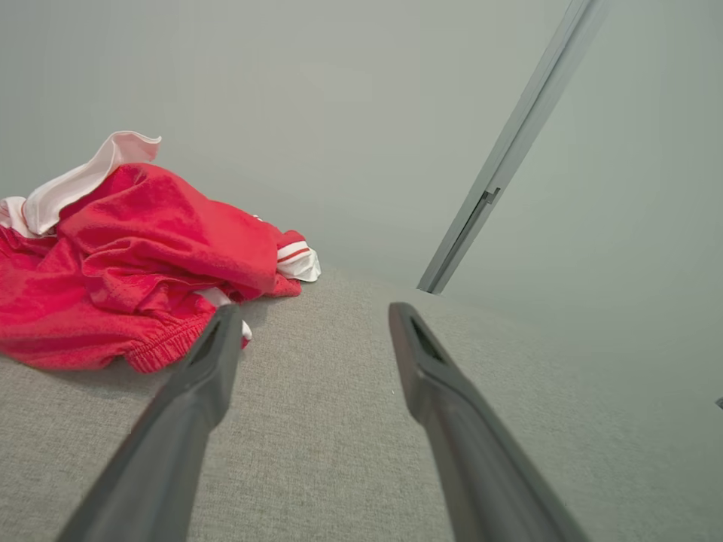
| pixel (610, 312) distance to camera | 95 centimetres |
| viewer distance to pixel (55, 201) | 25 centimetres |
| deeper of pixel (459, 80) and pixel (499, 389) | pixel (459, 80) |
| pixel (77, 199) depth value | 26 centimetres |
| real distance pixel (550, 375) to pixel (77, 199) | 51 centimetres |
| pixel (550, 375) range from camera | 44 centimetres |
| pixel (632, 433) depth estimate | 40 centimetres |
